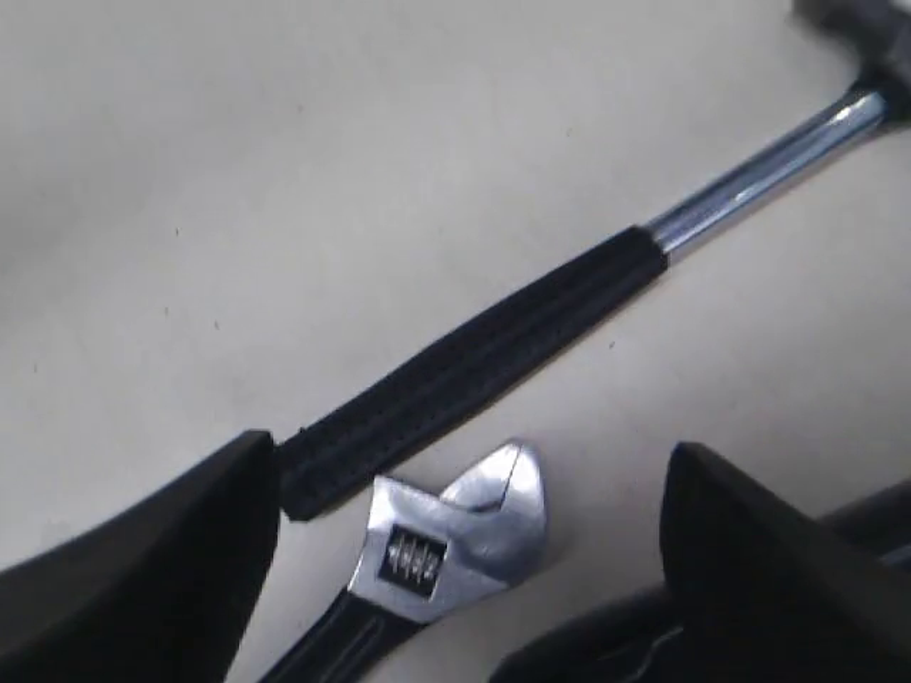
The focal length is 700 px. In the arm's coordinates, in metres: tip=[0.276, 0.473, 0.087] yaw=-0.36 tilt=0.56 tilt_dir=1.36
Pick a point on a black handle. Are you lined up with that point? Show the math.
Black handle: pixel (353, 635)
Going straight down, the gripper lands at: (480, 484)
Offset right in the picture ≈ -0.036 m
Offset up in the picture ≈ -0.041 m
Picture right, in the arm's axes = (cos(yaw), sin(yaw)) = (cos(-0.36), sin(-0.36)) = (0.936, -0.352)
Picture up, in the arm's axes = (-sin(yaw), cos(yaw)) = (0.352, 0.936)
Move = offset right · picture right + offset up · picture up = -0.036 · (0.936, -0.352) + (-0.041) · (0.352, 0.936) = (-0.048, -0.026) m
Target = tip + move = (0.276, 0.473) + (-0.048, -0.026) = (0.228, 0.447) m
Length of the move = √((-0.048)² + (-0.026)²) = 0.055 m
Lined up (within 0.02 m)? 0.055 ≥ 0.02, so no
